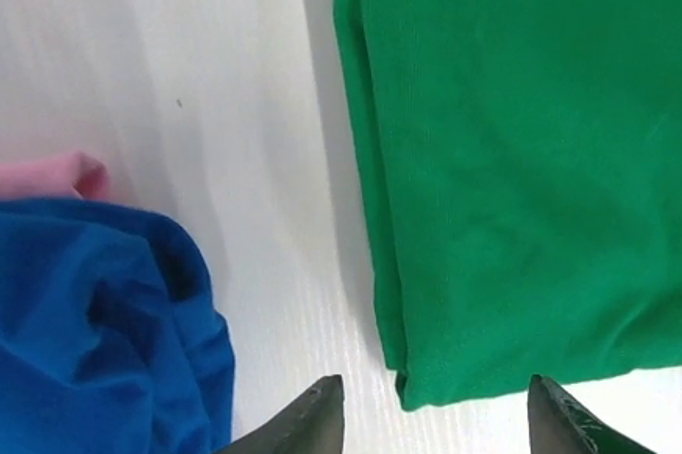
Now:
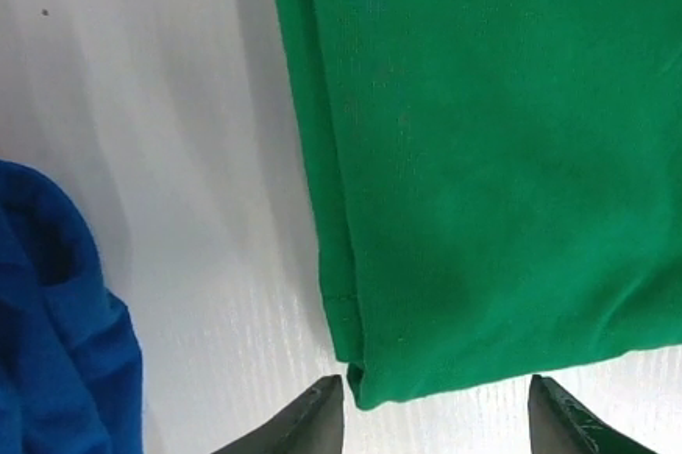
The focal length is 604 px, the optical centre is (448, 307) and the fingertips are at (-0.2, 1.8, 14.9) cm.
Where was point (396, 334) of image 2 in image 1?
[433, 346]
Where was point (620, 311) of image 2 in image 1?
[625, 333]
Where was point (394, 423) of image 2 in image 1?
[434, 428]
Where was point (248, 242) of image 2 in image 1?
[319, 272]
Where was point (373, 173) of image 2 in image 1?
[416, 220]
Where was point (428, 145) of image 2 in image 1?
[458, 198]
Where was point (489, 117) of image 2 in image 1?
[507, 175]
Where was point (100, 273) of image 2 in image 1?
[210, 294]
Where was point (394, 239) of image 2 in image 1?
[431, 271]
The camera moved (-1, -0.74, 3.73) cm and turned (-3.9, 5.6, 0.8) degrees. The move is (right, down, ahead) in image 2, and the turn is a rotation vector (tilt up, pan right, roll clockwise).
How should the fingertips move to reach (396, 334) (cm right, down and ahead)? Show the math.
In image 1: (433, 346)
Lens distortion: small
Corrected for the turn = (433, 346) rotated by (3.9, -5.6, -0.8) degrees = (374, 306)
Parallax in y = 306 - 334 = -28 px
Pixels from centre = 306 - 307 = -1 px
Depth = (focal length * move down - pixels from centre * move ahead) / parallax = (604 * (-0.74) - (-1) * 3.73) / (-28) = (-446.96 - (-3.73)) / (-28) = -443.23 / (-28) = 15.8 cm
Right of the camera = (x - centre x) * depth / focal length = (396 - 448) * 15.8 / 604 = -1.4 cm
Down from the camera = (y - centre y) * depth / focal length = (334 - 307) * 15.8 / 604 = 0.7 cm
Offset = (right, down, depth) - fingertips = (-1.4, 0.7, 15.8) - (-0.2, 1.8, 14.9) = (-1.2, -1.1, 0.9) cm
If I closed now, would that point be between the fingertips? maybe
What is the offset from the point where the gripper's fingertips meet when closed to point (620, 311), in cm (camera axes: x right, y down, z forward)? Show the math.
In image 1: (625, 333)
Lens distortion: small
Corrected for the turn = (625, 333) rotated by (3.9, -5.6, -0.8) degrees = (562, 290)
Parallax in x = 562 - 620 = -58 px
Pixels from centre = 562 - 448 = 114 px
Depth = (focal length * move right - pixels from centre * move ahead) / parallax = (604 * (-1) - 114 * 3.73) / (-58) = (-604 - 425.22) / (-58) = -1029.22 / (-58) = 17.7 cm
Right of the camera = (x - centre x) * depth / focal length = (620 - 448) * 17.7 / 604 = 5.0 cm
Down from the camera = (y - centre y) * depth / focal length = (311 - 307) * 17.7 / 604 = 0.1 cm
Offset = (right, down, depth) - fingertips = (5.0, 0.1, 17.7) - (-0.2, 1.8, 14.9) = (5.2, -1.7, 2.8) cm
If I closed now, would that point be between the fingertips? no
